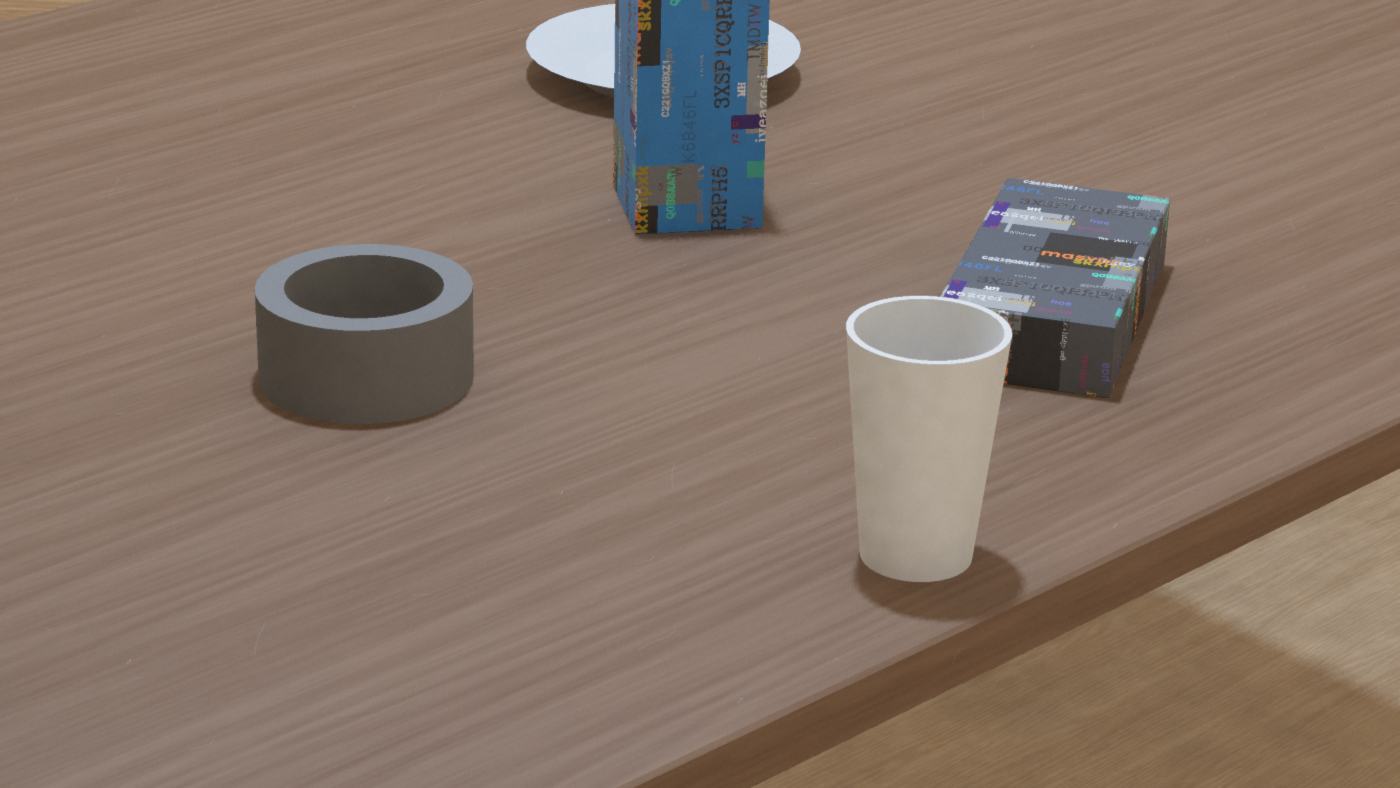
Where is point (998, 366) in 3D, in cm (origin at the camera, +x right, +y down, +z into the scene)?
(12.4, -1.1, 129.2)

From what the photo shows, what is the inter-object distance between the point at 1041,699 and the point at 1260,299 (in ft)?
4.539

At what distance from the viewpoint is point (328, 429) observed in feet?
4.760

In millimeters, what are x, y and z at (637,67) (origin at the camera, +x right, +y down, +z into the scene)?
(-33, -171, 1630)

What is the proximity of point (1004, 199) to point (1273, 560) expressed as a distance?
1.668 metres

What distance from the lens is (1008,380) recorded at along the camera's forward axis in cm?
150.9

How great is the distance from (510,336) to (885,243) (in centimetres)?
23.3

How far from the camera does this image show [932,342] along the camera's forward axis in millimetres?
1341

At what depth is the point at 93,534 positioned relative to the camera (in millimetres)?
1353

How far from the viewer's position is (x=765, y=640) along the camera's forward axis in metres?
1.282

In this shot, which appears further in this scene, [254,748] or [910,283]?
[910,283]

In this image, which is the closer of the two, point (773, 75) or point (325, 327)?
point (325, 327)

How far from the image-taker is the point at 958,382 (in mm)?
1281

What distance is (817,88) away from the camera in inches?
74.28

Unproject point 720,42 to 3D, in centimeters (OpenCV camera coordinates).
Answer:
(1.1, -18.4, 163.3)

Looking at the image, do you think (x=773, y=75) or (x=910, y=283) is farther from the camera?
(x=773, y=75)

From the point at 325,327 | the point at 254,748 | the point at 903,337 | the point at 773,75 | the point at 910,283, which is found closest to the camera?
the point at 254,748

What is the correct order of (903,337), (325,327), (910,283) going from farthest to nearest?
(910,283)
(325,327)
(903,337)

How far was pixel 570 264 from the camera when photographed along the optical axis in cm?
163.3

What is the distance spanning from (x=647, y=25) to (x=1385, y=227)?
423 millimetres

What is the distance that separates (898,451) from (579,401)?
0.764ft

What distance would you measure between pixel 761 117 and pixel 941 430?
40.4cm

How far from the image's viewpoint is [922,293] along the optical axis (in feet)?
5.279
